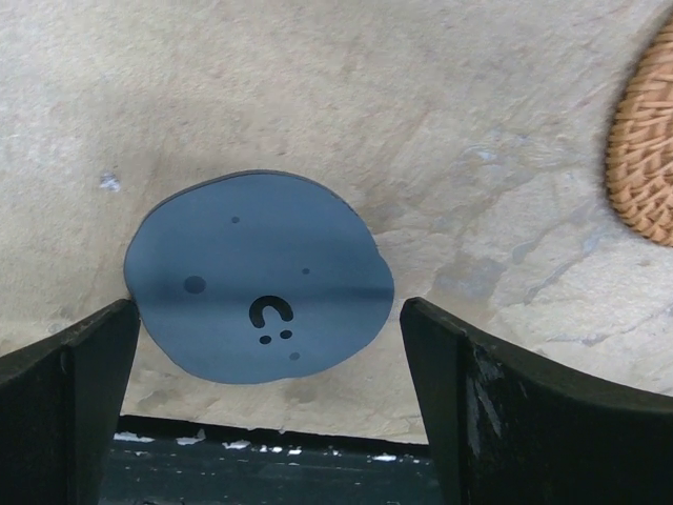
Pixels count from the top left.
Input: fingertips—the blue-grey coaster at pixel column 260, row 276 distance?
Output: approx. 1.3cm
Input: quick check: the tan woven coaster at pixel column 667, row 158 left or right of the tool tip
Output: right
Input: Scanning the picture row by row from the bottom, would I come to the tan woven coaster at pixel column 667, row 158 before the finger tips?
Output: no
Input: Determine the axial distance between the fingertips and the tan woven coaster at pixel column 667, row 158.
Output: approx. 2.7cm
